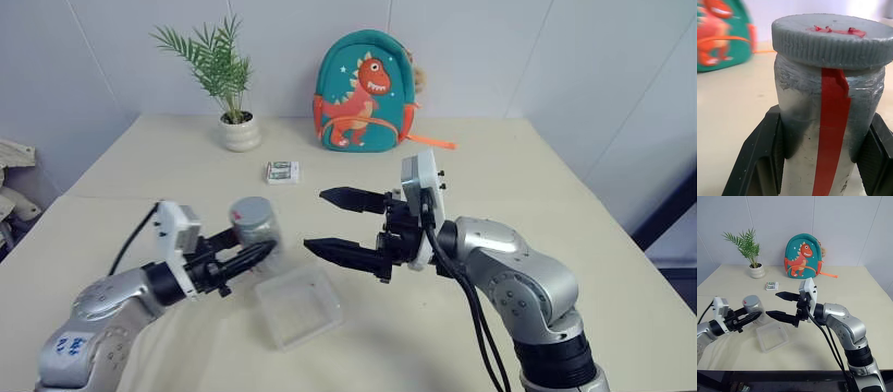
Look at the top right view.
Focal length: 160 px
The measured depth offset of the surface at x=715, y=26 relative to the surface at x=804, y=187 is 14 in.
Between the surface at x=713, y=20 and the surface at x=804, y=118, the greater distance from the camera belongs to the surface at x=713, y=20.
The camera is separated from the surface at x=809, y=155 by 3 in.
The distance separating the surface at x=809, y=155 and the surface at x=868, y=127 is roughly 1 in.
